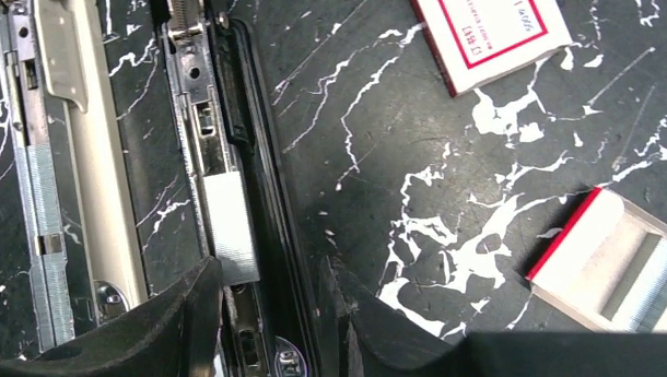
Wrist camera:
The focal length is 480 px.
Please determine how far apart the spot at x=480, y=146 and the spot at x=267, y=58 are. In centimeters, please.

8.6

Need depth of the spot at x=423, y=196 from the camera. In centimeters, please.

17.8

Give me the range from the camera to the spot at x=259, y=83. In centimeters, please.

18.2

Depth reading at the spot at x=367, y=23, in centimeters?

17.8

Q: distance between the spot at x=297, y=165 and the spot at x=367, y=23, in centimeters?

5.8

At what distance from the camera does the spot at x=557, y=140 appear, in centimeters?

17.2

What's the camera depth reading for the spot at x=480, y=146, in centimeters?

17.5

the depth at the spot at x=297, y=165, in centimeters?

18.3

